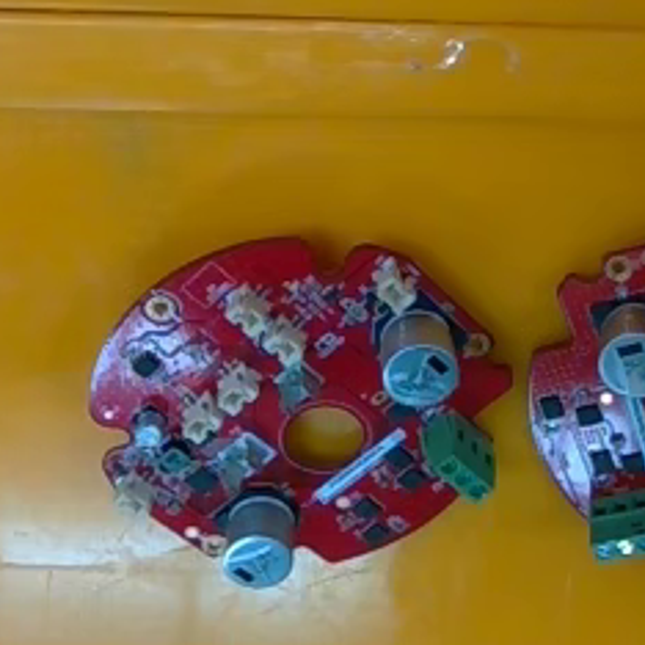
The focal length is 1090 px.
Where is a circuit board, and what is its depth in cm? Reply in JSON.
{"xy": [288, 406], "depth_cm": 24.7}
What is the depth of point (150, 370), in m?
0.245
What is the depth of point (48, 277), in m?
0.246
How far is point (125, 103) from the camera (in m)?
0.165
